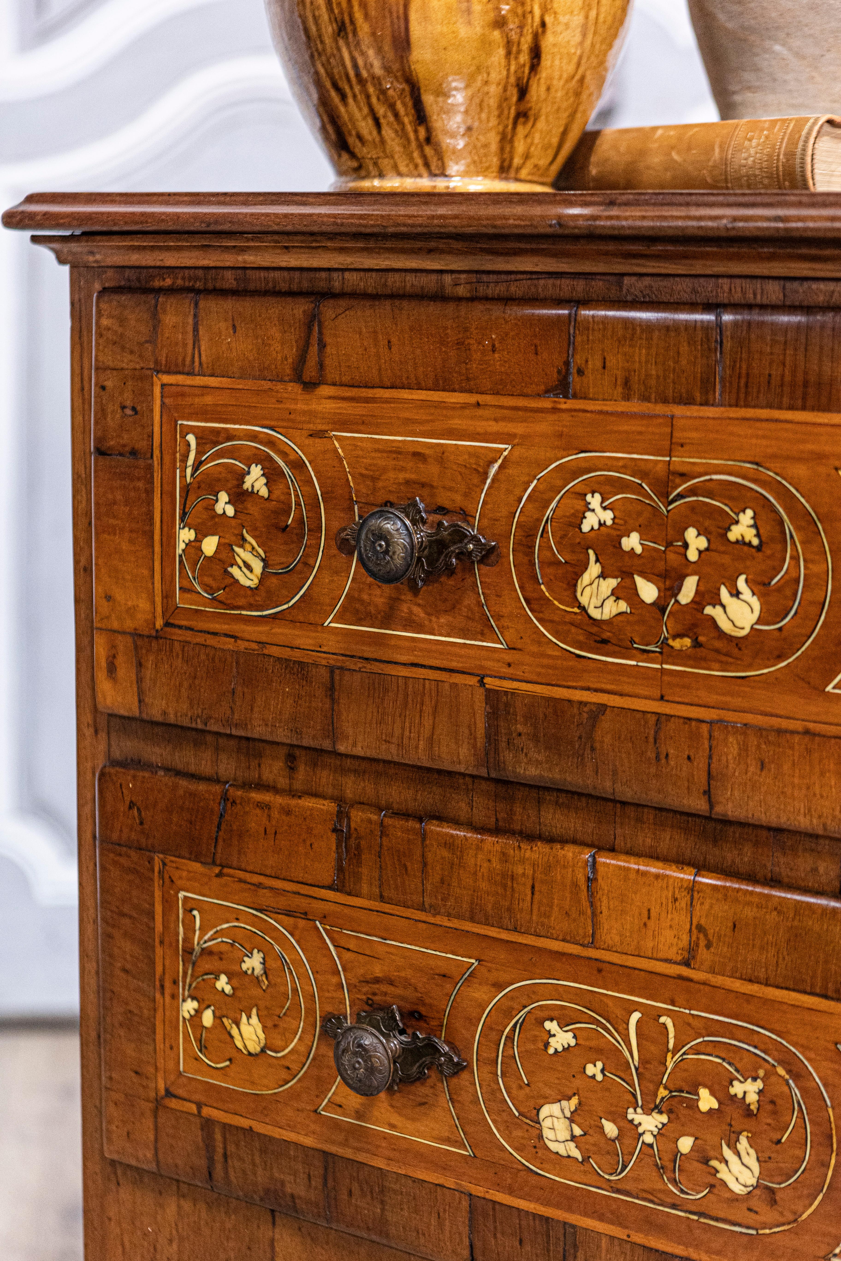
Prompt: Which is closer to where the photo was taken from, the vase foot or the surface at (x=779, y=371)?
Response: The surface at (x=779, y=371)

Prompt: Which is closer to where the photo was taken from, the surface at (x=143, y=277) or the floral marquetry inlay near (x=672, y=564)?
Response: The floral marquetry inlay near (x=672, y=564)

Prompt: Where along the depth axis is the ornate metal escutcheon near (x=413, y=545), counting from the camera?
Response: 94.4cm

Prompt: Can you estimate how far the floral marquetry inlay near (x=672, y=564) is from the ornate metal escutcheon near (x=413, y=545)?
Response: 13.7cm

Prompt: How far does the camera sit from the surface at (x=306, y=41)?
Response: 101.7cm

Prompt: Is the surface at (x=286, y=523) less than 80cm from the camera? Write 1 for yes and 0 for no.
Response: 0

